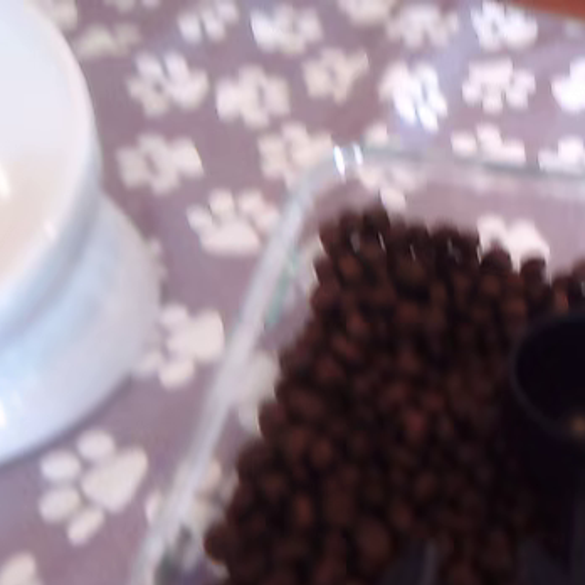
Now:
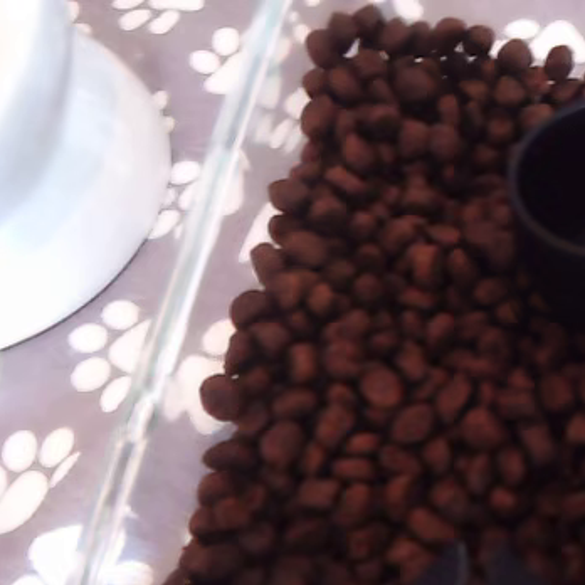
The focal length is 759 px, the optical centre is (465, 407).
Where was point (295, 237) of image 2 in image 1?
[299, 398]
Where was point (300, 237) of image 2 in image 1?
[304, 399]
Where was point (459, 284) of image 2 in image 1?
[443, 447]
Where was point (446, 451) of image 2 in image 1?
out of view
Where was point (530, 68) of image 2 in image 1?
[510, 273]
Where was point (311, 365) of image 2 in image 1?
[310, 515]
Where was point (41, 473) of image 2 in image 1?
out of view
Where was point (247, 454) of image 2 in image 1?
out of view
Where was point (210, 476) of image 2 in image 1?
out of view
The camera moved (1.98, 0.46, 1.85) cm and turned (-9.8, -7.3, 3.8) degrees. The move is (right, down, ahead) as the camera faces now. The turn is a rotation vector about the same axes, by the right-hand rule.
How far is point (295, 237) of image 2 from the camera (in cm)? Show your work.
Match in image 1: (299, 398)
Lens distortion: small
Corrected for the turn = (299, 398) rotated by (9.8, 7.3, -3.8) degrees = (392, 276)
Shift in x = 392 − 295 = 97 px
Pixels from centre = 392 − 465 = -73 px
Depth = (focal length × move right − pixels from centre × move ahead) / shift = (759 × 1.98 − (-73) × 1.85) / 97 = (1502.82 − (-135.05)) / 97 = 1637.87 / 97 = 16.9 cm
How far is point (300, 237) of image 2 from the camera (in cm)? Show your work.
Match in image 1: (304, 399)
Lens distortion: small
Corrected for the turn = (304, 399) rotated by (9.8, 7.3, -3.8) degrees = (397, 277)
Shift in x = 397 − 300 = 97 px
Pixels from centre = 397 − 465 = -68 px
Depth = (focal length × move right − pixels from centre × move ahead) / shift = (759 × 1.98 − (-68) × 1.85) / 97 = (1502.82 − (-125.8)) / 97 = 1628.62 / 97 = 16.8 cm
